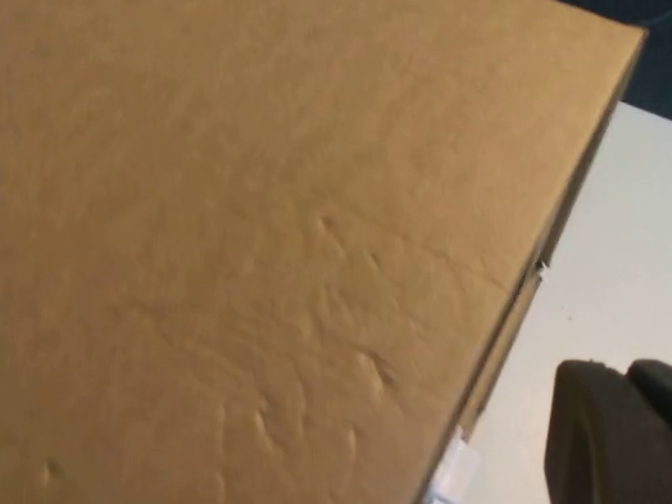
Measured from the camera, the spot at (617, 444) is 90 mm away.
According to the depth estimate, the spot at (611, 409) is 98 mm from the camera.
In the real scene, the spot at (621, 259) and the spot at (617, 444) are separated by 213 mm, point to point.
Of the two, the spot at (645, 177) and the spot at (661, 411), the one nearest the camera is the spot at (661, 411).
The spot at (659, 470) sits 85 mm from the camera.
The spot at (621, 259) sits 290 mm from the camera.
